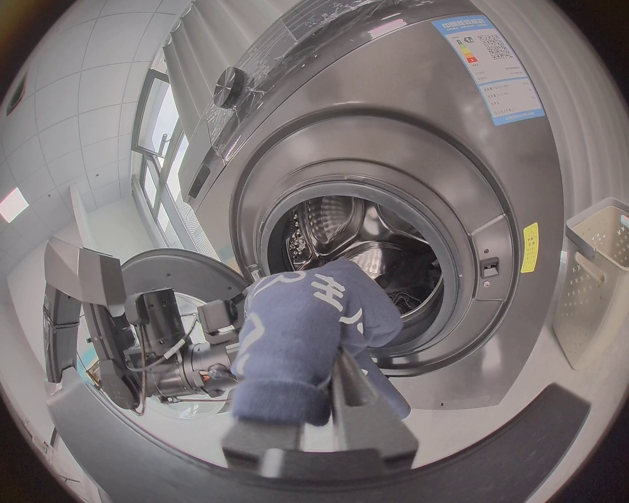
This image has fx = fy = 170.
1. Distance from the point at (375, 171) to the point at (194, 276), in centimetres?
around 34.5 cm
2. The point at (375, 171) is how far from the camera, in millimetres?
around 154 mm
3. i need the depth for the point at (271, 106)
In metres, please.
around 0.154 m
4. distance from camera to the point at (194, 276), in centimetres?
around 28.5 cm
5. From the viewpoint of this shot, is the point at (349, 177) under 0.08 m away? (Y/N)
N
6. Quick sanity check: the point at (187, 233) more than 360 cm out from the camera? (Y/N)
N
